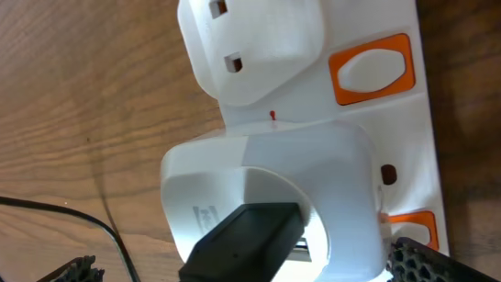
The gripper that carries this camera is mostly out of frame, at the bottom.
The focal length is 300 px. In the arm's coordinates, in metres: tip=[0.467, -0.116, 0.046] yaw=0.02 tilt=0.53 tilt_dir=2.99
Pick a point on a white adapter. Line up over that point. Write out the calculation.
White adapter: at (308, 64)
Spot straight below the gripper: (290, 203)
Error right in the image ≈ 0.012 m
Error up in the image ≈ 0.063 m
Image right, in the arm's axes = (cos(yaw), sin(yaw)) = (cos(0.02), sin(0.02)) = (1.000, 0.020)
Image up, in the arm's axes = (-sin(yaw), cos(yaw)) = (-0.020, 1.000)
Move = error right * image right + error up * image up = 0.012 * (1.000, 0.020) + 0.063 * (-0.020, 1.000) = (0.011, 0.063) m
Goal = tip + move = (0.467, -0.116) + (0.011, 0.063) = (0.478, -0.053) m
Distance to move = sqrt(0.011^2 + 0.063^2) = 0.064 m
Lined up before the move (within 0.02 m)? 0.064 >= 0.02, so no
